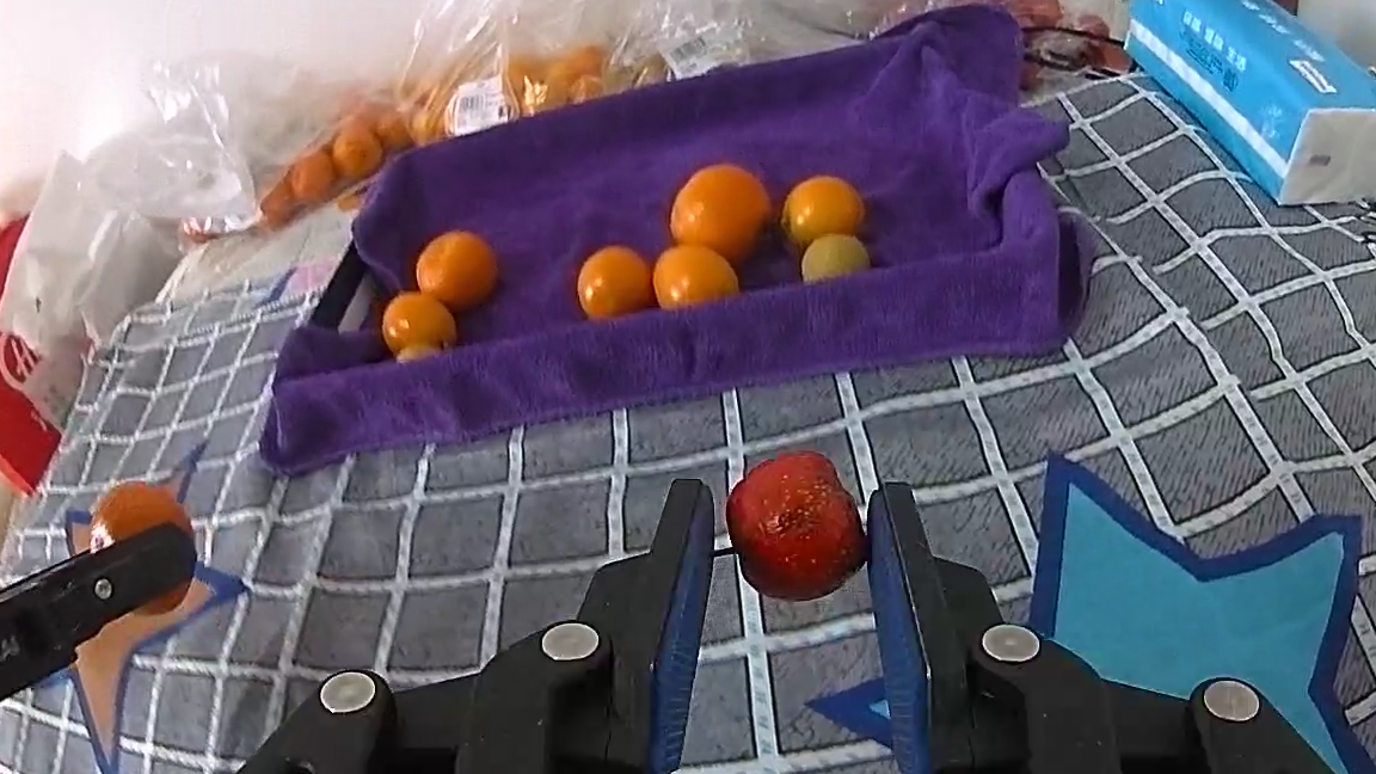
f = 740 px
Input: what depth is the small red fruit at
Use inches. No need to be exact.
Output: 4 in
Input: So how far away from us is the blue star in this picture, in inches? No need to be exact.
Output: 7 in
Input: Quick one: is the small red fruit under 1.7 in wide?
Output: Yes
